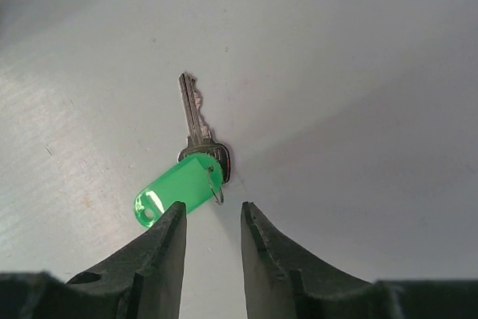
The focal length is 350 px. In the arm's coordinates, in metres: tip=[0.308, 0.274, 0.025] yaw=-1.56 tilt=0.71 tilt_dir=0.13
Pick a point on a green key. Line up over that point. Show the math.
Green key: at (189, 184)
Where the gripper would land: (216, 197)
Gap right in the picture ~ -0.013 m
Gap up in the picture ~ 0.007 m
Picture right, in the arm's axes = (cos(yaw), sin(yaw)) = (cos(-1.56), sin(-1.56)) = (0.011, -1.000)
Picture up, in the arm's axes = (-sin(yaw), cos(yaw)) = (1.000, 0.011)
Move = gap right * picture right + gap up * picture up = -0.013 * (0.011, -1.000) + 0.007 * (1.000, 0.011) = (0.007, 0.013) m
Goal = tip + move = (0.308, 0.274) + (0.007, 0.013) = (0.315, 0.287) m
Length of the move = sqrt(0.007**2 + 0.013**2) = 0.015 m
Lined up already (within 0.02 m)? 0.015 < 0.02, so yes
